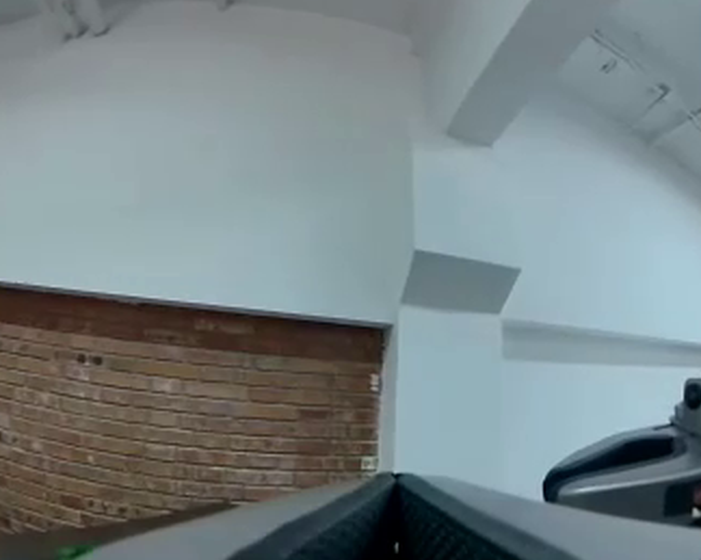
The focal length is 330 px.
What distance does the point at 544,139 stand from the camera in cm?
160.5

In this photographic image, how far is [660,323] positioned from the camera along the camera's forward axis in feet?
4.586

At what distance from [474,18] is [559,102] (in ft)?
4.187

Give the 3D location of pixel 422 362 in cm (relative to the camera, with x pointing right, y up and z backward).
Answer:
(24.1, -27.6, -104.4)

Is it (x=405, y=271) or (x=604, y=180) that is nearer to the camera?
(x=405, y=271)

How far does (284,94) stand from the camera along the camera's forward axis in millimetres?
1376

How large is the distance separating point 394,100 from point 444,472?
5.303 feet

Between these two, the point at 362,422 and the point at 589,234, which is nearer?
the point at 362,422

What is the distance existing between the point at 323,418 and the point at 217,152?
1098 millimetres

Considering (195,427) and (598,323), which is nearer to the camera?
(195,427)

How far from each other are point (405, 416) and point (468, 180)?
0.868 metres

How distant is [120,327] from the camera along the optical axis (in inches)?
43.18

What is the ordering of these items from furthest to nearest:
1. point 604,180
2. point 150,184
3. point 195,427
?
point 604,180
point 150,184
point 195,427

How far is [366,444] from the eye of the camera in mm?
1116

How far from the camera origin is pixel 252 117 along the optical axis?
1.304m

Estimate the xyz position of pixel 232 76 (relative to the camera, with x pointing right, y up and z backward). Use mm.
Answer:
(-553, 937, -1363)

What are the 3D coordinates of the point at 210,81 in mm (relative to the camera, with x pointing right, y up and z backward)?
(-644, 907, -1337)

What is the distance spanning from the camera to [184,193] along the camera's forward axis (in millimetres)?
1152

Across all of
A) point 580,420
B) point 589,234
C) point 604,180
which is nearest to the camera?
point 580,420

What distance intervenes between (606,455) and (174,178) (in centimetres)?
140.3

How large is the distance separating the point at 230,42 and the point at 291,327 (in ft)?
4.774

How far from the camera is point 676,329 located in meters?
1.415

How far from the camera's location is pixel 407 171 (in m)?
1.148
